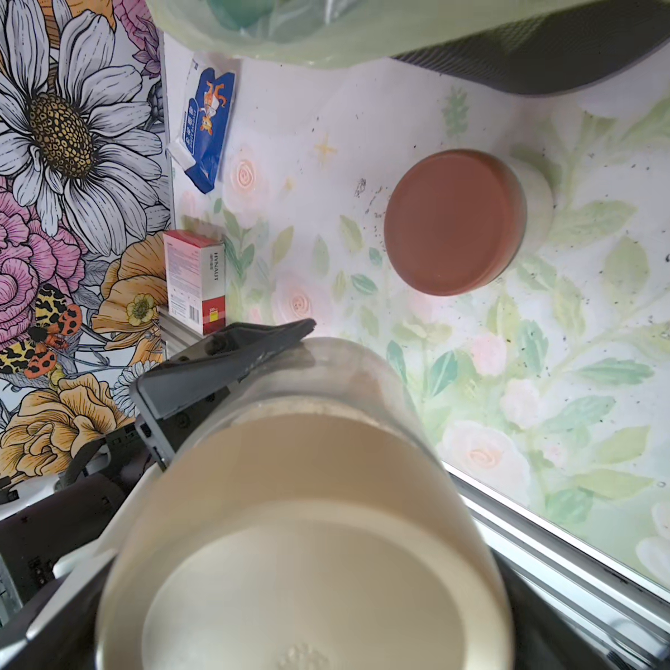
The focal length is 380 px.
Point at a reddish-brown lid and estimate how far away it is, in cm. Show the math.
Pixel: (455, 207)
Edge pixels: (384, 222), (524, 222)
Span in pixels = 524 − 384 = 140 px
Physical span ≈ 8.2 cm
Depth = focal length × physical span / span in pixels = 380 × 8.2 / 140 = 22.3 cm
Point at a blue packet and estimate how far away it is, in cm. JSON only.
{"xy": [210, 80], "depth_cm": 43.9}
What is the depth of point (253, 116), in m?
0.454
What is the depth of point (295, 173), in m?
0.436
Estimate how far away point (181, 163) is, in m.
0.519
